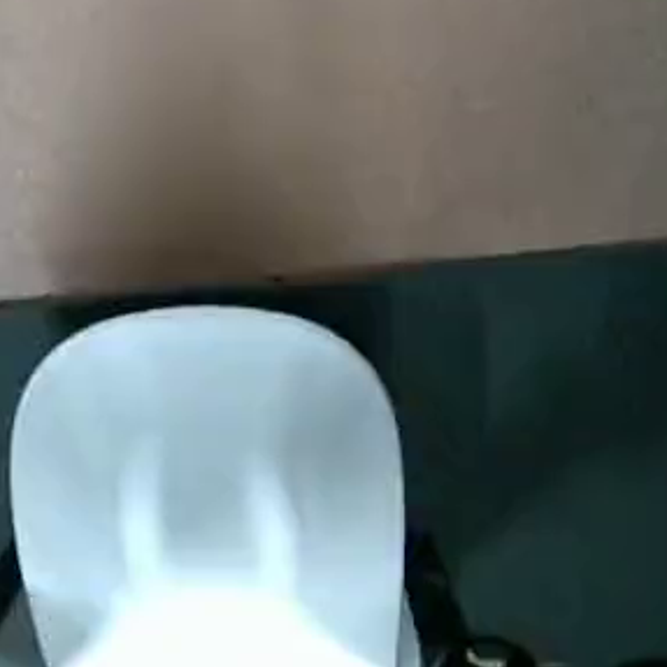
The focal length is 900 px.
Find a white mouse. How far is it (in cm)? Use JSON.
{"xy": [210, 470], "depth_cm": 13.4}
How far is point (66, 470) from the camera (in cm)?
13.5
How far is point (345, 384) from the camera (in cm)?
12.9
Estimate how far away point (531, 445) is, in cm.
15.2
